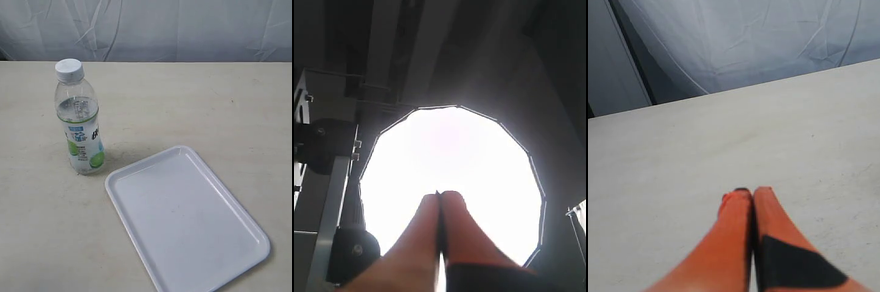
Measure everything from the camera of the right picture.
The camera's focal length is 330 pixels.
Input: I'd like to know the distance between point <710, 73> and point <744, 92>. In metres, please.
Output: 0.147 meters
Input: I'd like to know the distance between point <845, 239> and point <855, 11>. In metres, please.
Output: 0.565 meters
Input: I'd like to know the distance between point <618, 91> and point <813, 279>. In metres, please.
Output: 0.976 meters
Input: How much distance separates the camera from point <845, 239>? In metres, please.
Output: 0.334 meters
